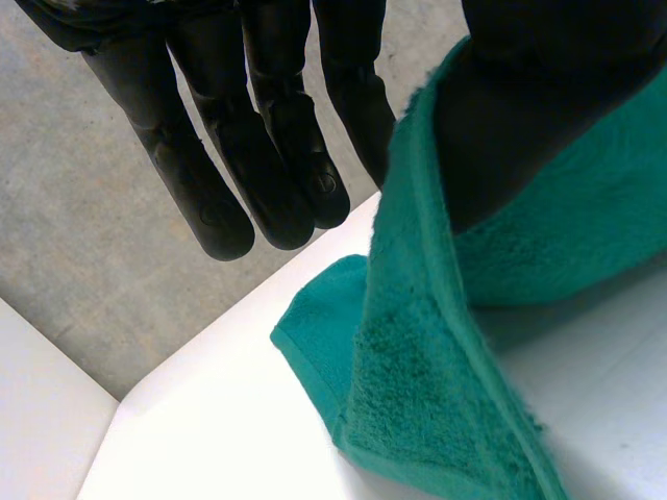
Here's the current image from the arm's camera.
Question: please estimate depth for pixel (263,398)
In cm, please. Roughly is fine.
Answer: ~36 cm

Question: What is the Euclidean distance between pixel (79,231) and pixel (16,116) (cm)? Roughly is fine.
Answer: ~17 cm

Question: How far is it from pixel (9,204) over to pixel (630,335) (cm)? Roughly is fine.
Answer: ~72 cm

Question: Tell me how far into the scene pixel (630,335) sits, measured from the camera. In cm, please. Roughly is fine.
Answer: ~20 cm

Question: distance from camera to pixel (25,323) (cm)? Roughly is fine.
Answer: ~59 cm

